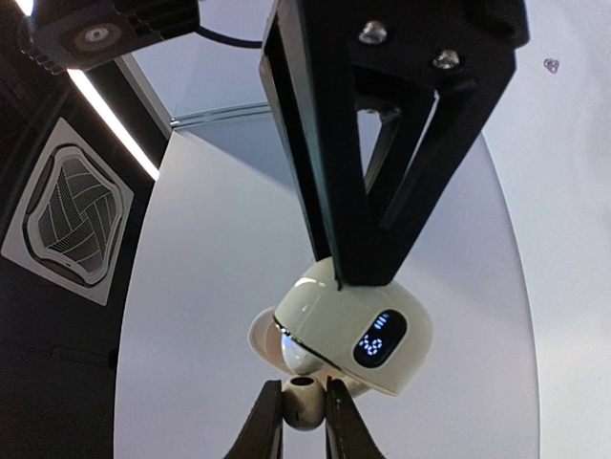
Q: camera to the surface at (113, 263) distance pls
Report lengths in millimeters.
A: roughly 2099 mm
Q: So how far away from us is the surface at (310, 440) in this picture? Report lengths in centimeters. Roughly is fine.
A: roughly 53 cm
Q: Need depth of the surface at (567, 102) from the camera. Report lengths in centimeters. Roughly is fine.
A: roughly 39 cm
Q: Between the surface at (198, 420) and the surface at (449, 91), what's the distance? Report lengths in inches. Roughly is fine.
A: roughly 28 in
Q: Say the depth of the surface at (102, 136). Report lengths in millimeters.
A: roughly 2090 mm
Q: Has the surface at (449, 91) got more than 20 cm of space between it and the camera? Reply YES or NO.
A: NO
